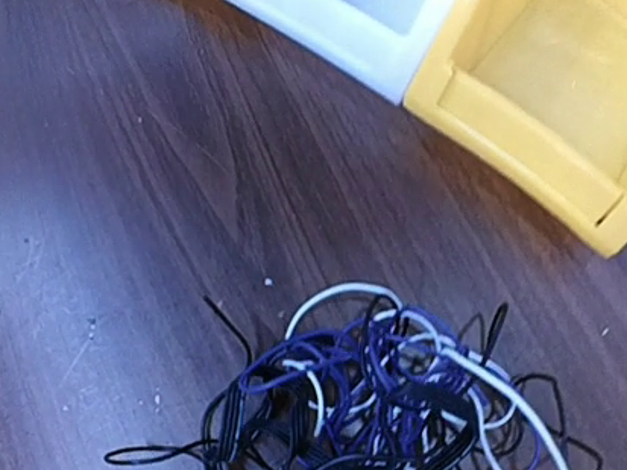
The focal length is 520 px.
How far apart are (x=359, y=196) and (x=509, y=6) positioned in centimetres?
12.8

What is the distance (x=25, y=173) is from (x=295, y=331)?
179mm

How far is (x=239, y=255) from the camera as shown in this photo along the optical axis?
240 millimetres

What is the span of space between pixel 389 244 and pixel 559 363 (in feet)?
0.32

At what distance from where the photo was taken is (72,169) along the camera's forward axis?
0.26m

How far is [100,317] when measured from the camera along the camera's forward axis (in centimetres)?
23.5

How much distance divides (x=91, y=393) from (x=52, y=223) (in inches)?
3.62

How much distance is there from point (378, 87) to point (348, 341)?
0.389 feet

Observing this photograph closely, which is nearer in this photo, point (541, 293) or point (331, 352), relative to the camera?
point (331, 352)

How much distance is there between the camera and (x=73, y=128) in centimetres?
27.0

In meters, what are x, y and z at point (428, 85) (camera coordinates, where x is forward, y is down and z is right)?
(0.216, -0.066, 0.050)

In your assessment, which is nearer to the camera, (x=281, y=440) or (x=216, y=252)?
(x=281, y=440)

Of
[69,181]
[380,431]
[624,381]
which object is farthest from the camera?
[69,181]

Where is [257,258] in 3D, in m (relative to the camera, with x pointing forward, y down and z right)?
(0.239, 0.011, -0.026)

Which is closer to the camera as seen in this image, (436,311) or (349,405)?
(349,405)

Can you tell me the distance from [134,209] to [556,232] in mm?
211

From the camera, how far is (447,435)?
169 mm

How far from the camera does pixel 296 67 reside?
0.27 meters

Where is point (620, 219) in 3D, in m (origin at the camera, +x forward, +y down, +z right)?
(0.190, -0.007, 0.129)

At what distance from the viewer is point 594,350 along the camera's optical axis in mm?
214

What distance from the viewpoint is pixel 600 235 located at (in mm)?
198

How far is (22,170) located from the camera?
0.866 ft

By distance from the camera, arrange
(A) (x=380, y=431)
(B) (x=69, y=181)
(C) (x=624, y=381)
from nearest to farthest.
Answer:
(A) (x=380, y=431)
(C) (x=624, y=381)
(B) (x=69, y=181)
